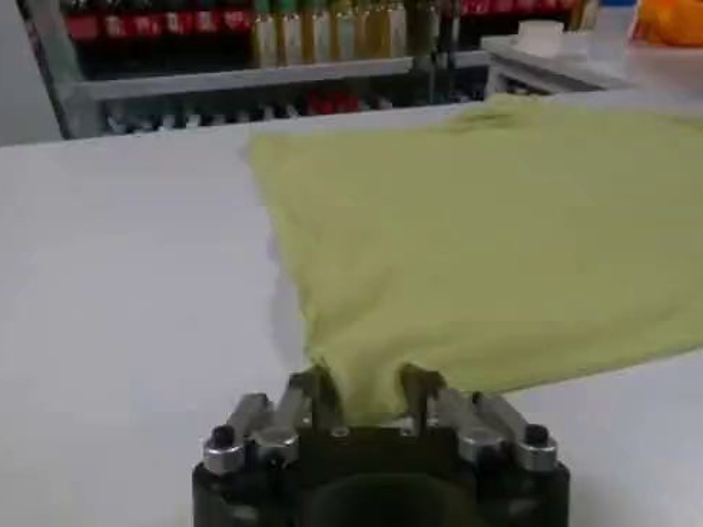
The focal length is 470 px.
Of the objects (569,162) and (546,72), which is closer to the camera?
(569,162)

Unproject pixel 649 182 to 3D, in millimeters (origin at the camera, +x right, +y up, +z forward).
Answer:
(271, 74, 437)

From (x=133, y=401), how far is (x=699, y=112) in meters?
0.760

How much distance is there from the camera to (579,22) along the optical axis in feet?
4.772

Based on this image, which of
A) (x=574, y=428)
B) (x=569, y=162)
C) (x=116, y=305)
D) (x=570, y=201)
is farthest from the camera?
(x=569, y=162)

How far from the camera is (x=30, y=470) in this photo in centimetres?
20.0

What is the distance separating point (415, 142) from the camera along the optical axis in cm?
52.3

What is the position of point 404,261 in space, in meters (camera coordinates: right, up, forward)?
(0.036, 0.001, 0.326)

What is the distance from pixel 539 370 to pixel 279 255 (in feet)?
0.626

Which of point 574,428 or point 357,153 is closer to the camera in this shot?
point 574,428

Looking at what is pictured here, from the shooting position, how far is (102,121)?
54.06 inches

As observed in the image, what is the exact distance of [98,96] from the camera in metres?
1.173

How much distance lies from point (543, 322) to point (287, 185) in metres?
0.256

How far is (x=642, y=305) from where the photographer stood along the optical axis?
28.6 centimetres

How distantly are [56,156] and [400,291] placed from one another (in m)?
0.458

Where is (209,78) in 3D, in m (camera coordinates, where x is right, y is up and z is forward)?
(-0.363, 0.474, 1.199)

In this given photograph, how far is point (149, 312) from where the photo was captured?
293 millimetres

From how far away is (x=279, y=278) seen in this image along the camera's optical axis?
1.062 feet

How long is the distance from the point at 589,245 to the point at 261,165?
0.306m

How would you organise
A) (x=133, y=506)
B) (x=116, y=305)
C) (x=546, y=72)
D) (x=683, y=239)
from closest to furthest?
(x=133, y=506), (x=116, y=305), (x=683, y=239), (x=546, y=72)

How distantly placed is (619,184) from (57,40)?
1.228 meters

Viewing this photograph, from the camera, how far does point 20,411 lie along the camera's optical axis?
8.93 inches

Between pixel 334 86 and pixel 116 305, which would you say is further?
pixel 334 86
